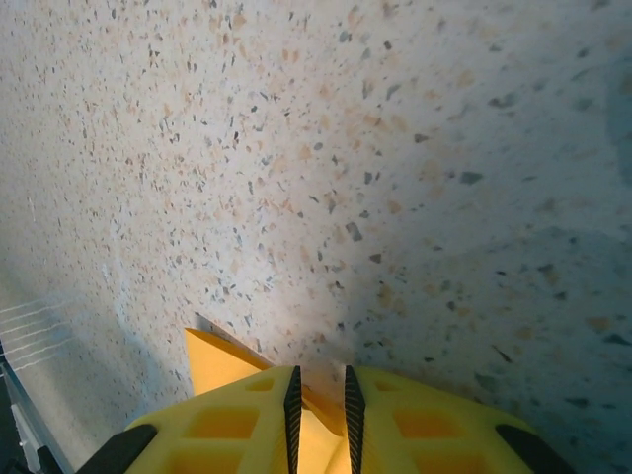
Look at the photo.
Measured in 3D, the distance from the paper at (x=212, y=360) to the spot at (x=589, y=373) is 110 mm.
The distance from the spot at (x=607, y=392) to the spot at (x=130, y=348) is 205 mm.
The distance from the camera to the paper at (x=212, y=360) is 135 mm.
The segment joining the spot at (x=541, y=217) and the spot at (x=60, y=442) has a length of 531 mm.
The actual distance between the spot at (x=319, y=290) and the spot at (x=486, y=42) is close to 64 mm.
